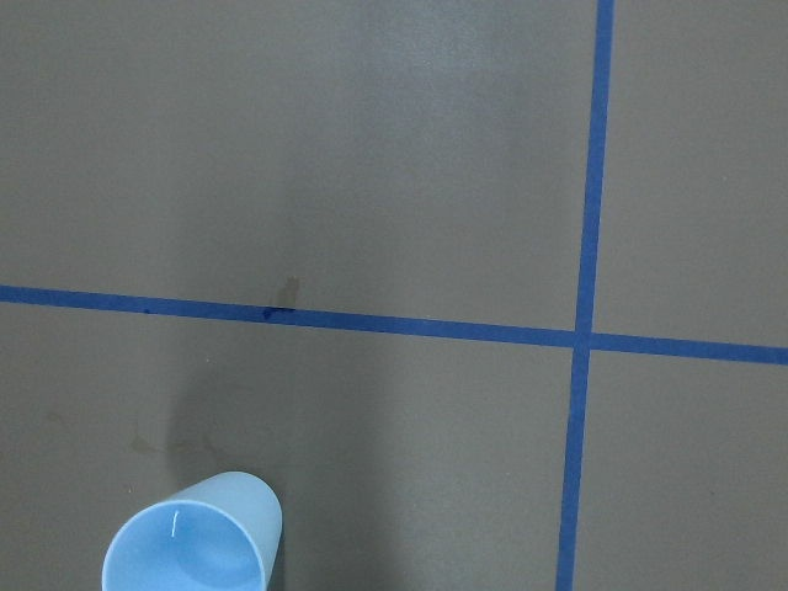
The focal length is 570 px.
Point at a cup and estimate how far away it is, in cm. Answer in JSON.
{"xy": [209, 538], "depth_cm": 33.5}
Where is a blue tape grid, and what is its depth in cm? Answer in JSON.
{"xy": [581, 339], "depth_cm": 33.9}
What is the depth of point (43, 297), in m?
0.349
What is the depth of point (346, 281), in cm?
34.3
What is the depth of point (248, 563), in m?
0.331
